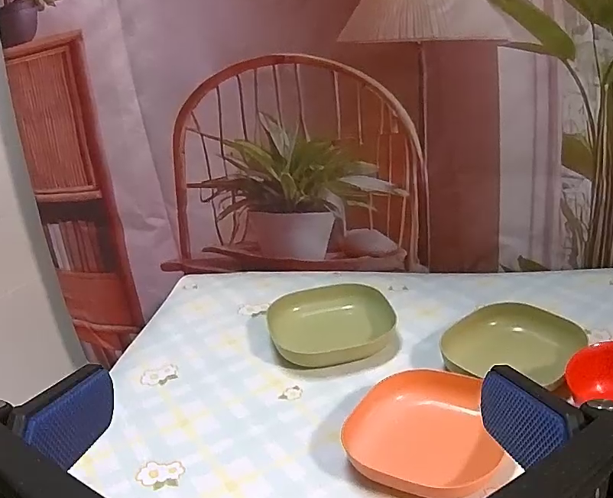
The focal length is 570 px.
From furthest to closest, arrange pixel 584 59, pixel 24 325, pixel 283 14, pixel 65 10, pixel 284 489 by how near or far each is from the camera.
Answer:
1. pixel 24 325
2. pixel 65 10
3. pixel 283 14
4. pixel 584 59
5. pixel 284 489

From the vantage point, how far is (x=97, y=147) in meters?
0.963

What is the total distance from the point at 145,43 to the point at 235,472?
68.1 centimetres

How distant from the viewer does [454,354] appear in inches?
23.31

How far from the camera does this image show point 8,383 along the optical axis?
3.934 ft

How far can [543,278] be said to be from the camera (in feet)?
2.472

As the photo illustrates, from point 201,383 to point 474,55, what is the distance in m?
0.567

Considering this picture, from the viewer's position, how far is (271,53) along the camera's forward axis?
822mm

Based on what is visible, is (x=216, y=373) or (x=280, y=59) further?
(x=280, y=59)

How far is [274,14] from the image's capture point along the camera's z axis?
0.794 meters

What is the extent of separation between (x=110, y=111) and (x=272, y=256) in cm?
37.9

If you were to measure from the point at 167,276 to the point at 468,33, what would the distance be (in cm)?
67.7

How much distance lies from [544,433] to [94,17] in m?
0.956

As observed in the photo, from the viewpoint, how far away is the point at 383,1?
2.448 ft

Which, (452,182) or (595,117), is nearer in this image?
(595,117)

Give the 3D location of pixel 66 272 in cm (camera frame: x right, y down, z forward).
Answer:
(-49.4, 5.0, 110.5)

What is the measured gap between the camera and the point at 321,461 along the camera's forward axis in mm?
499

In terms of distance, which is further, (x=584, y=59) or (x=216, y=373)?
(x=584, y=59)

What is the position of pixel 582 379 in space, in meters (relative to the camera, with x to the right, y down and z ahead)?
(0.269, 0.129, 0.501)

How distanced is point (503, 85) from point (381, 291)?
1.117ft

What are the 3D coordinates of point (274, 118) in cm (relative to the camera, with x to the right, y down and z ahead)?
(-5.0, -20.1, 86.8)

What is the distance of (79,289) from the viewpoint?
1115 millimetres

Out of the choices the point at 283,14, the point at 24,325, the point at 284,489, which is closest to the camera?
the point at 284,489
